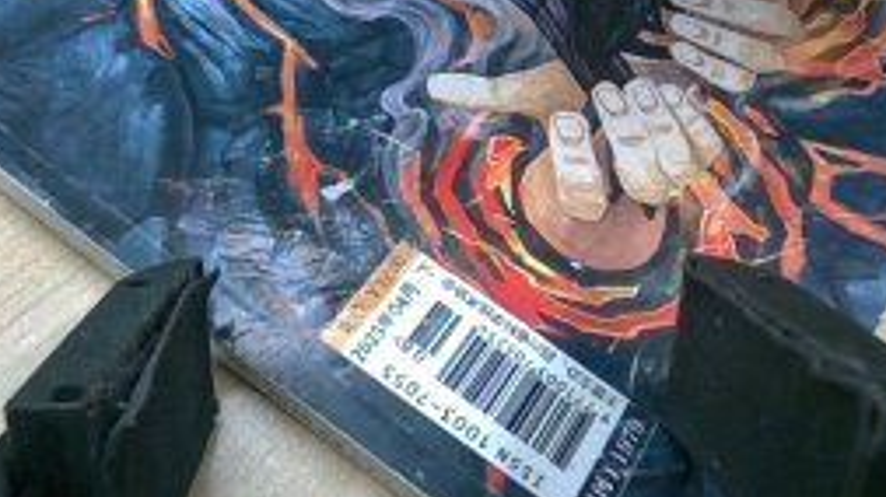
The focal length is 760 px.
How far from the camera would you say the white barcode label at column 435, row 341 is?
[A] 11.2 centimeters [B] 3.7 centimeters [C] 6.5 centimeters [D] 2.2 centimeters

A

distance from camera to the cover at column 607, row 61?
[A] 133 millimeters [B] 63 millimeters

A

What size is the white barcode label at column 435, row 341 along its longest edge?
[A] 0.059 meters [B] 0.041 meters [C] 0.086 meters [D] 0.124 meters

B

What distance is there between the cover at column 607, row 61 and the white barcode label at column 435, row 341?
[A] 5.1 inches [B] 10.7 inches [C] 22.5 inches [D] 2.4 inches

D

